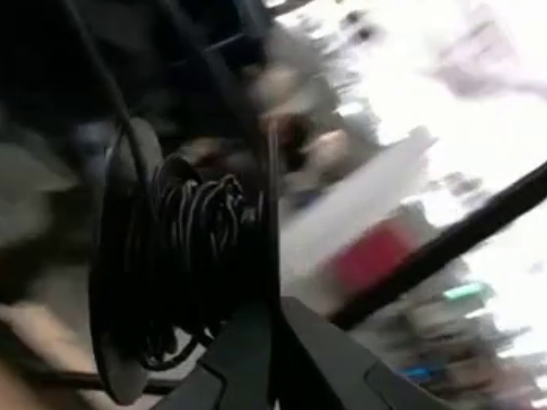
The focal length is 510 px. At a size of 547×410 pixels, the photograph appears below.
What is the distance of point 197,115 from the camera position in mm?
217

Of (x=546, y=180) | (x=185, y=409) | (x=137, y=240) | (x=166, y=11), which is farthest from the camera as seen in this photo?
(x=546, y=180)

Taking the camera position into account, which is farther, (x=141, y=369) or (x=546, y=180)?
(x=546, y=180)

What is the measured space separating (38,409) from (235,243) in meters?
0.783

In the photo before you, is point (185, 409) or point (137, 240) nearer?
point (185, 409)

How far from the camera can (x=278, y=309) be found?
97 mm

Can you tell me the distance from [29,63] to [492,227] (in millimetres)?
667

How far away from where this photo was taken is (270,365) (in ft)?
0.250

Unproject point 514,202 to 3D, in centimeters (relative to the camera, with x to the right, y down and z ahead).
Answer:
(31.6, -0.2, 70.9)

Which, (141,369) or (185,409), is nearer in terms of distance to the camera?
(185,409)

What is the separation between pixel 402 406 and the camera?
0.062 meters

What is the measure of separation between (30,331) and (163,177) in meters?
0.829

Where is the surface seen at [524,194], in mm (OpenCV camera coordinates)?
(327, -12, 707)

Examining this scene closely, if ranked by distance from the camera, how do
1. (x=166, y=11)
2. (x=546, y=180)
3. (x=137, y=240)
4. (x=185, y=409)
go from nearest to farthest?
1. (x=185, y=409)
2. (x=137, y=240)
3. (x=166, y=11)
4. (x=546, y=180)

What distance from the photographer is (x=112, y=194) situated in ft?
0.377

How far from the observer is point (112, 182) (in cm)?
11.6

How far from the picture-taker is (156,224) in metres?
0.117

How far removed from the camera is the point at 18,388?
2.410 ft

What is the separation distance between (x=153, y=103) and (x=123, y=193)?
0.105 metres

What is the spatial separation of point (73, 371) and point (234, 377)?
870 mm

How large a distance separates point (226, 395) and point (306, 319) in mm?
31

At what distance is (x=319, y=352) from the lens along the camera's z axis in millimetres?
77

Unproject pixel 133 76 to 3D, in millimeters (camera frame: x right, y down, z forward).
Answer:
(-59, -54, 211)
